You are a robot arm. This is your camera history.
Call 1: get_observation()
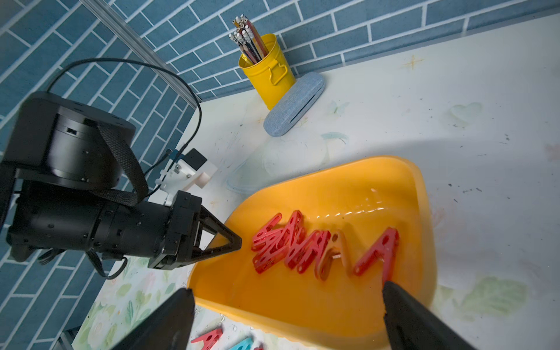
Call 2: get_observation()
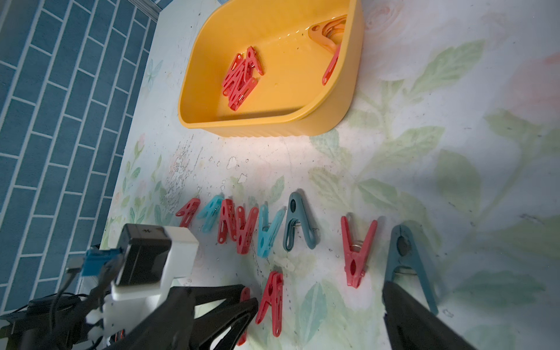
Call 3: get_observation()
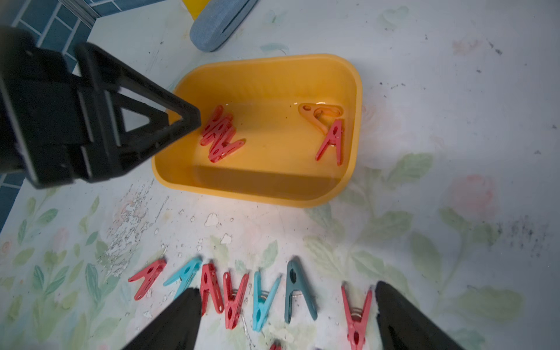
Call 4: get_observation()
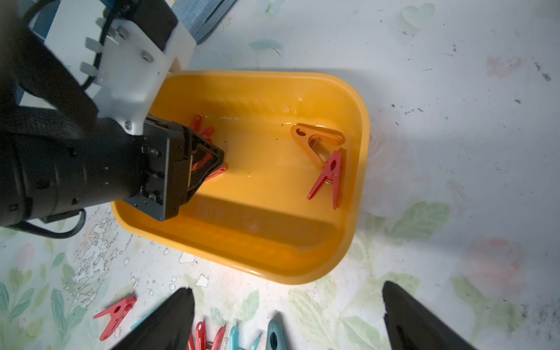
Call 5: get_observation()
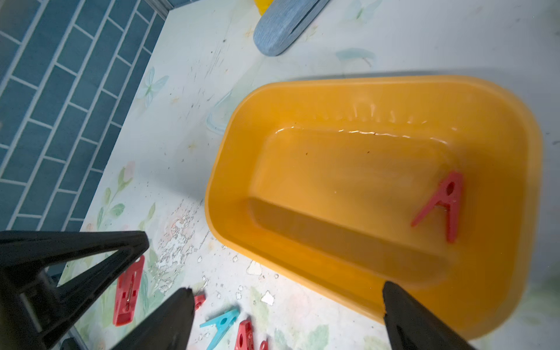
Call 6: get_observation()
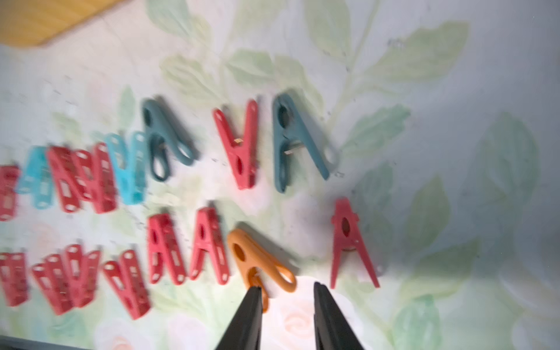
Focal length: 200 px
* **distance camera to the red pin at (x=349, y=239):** 4.9 inches.
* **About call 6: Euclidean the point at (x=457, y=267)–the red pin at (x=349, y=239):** 2.6 inches.
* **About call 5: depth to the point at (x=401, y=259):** 7.1 inches.
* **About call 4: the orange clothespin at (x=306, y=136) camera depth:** 8.7 inches.
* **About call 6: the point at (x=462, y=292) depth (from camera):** 4.8 inches.
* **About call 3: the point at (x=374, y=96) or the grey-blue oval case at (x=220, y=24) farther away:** The grey-blue oval case at (x=220, y=24).
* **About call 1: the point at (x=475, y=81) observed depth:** 11.7 inches.
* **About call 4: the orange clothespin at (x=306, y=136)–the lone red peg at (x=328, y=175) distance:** 1.9 inches.
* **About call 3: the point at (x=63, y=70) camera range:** 4.3 inches.
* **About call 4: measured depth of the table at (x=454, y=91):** 8.1 inches.
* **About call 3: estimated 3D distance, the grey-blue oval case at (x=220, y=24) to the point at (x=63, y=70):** 12.1 inches.
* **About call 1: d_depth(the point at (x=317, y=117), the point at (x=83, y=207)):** 9.1 inches.
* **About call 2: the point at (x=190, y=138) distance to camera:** 15.2 inches.
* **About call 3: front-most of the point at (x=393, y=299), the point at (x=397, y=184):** The point at (x=393, y=299).
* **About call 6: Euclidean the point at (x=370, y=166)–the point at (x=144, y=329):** 9.5 inches.
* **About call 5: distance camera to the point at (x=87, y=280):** 4.8 inches.
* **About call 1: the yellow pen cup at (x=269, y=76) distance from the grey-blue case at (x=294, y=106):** 3.0 inches.
